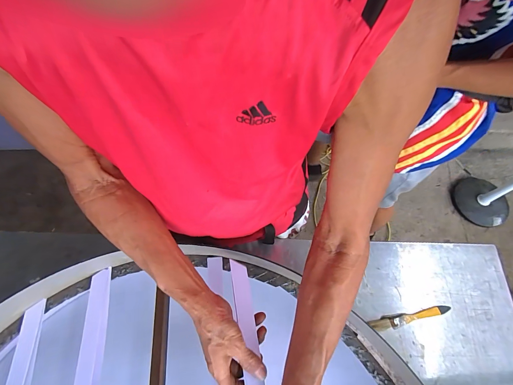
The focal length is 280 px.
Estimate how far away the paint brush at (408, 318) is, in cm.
55.8
